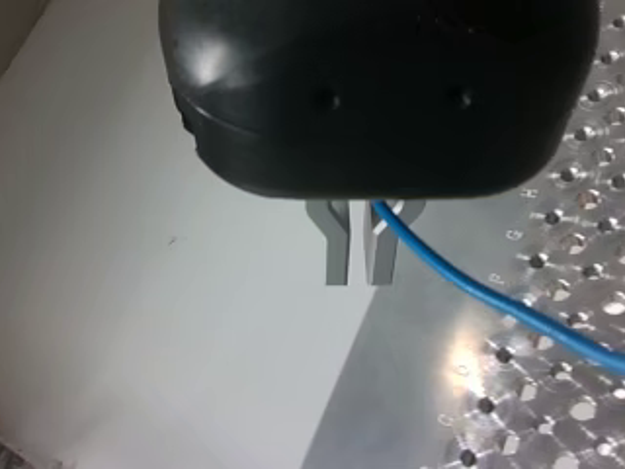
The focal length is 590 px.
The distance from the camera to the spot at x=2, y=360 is 4.7 feet.
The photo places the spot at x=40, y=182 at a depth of 5.6 feet.
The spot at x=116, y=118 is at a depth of 5.5 feet.
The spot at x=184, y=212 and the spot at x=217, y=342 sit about 1.2 feet from each other.
